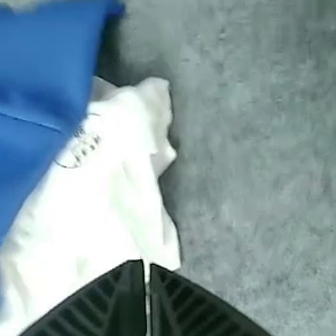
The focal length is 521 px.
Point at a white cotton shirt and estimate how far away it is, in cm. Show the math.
Pixel: (97, 222)
Edge pixels: (17, 215), (169, 215)
Span in the image = 169 − 17 = 152 px
Actual span ≈ 7.4 cm
Distance from the camera = focal length × actual span ÷ span in the image = 521 × 7.4 ÷ 152 = 25.4 cm
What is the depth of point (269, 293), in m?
0.27
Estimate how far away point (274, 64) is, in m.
0.26
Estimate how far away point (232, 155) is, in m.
0.26
